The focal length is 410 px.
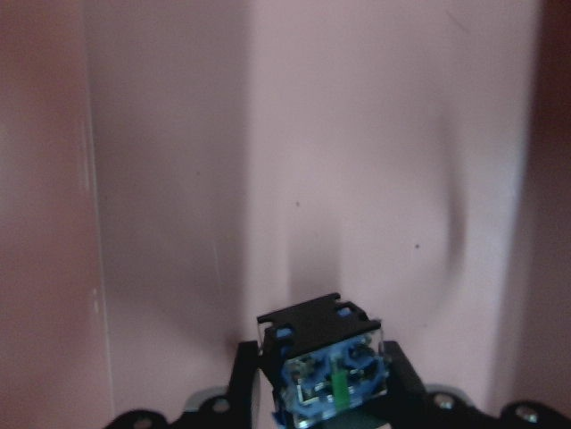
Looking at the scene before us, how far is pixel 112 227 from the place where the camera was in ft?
0.528

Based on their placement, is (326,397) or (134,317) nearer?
(326,397)

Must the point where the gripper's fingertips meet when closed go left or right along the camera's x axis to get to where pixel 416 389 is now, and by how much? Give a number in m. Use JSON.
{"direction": "right", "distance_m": 0.025}

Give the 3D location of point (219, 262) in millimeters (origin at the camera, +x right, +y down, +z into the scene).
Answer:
(-26, 18, 163)

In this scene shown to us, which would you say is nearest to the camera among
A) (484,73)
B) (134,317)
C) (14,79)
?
(14,79)

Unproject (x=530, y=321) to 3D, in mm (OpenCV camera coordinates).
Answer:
(98, 42, 166)

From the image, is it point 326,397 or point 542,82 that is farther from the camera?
point 542,82

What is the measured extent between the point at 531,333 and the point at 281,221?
0.366 feet

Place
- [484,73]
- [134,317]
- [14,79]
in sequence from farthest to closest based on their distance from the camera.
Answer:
[134,317]
[484,73]
[14,79]

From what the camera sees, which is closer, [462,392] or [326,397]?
[326,397]

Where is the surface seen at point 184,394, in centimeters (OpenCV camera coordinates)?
(-4.4, 7.6, 17.6)

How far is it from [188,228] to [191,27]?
0.073 metres

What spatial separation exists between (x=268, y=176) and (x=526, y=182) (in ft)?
0.316

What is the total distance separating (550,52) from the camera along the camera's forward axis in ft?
0.474

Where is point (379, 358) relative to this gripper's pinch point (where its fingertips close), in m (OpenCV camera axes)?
(0.017, -0.013, -0.030)

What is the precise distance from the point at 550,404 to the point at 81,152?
214mm

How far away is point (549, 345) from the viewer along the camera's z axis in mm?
168

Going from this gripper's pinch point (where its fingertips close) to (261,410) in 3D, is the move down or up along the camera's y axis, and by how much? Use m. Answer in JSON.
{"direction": "down", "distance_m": 0.024}

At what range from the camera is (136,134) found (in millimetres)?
153

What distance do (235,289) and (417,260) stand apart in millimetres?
73

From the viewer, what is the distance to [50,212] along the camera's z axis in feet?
0.455

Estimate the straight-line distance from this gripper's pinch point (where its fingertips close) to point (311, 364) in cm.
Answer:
3.9

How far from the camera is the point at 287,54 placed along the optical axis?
0.480 feet

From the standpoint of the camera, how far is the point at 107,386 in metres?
0.174

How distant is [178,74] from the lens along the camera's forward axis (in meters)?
0.148

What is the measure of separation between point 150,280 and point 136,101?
6.9cm

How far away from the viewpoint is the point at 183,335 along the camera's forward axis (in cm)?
17.0
